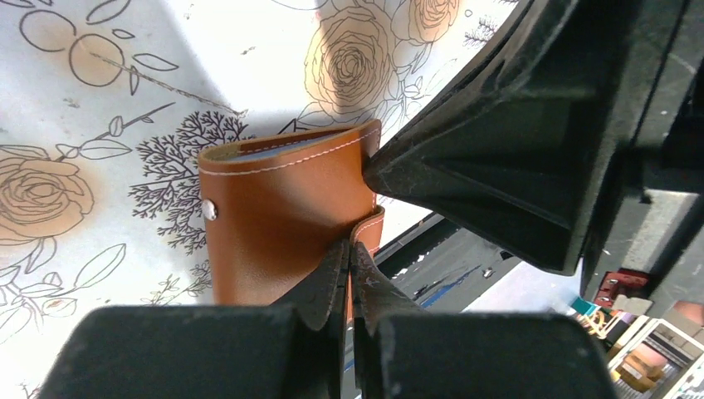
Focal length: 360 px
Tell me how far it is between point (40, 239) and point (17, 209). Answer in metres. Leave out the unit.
0.01
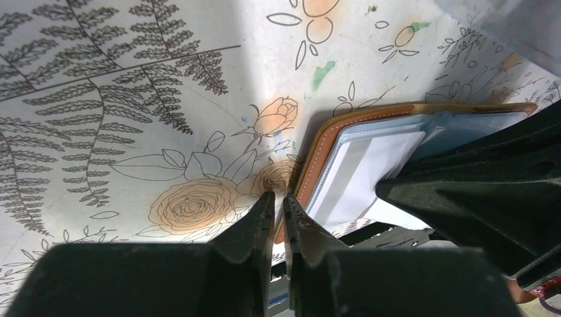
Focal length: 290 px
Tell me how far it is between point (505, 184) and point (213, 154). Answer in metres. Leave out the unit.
0.13
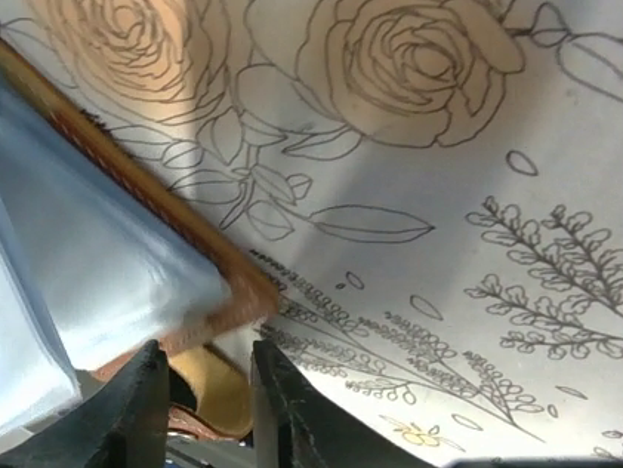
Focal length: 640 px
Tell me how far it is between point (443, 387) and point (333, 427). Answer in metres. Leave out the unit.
0.05
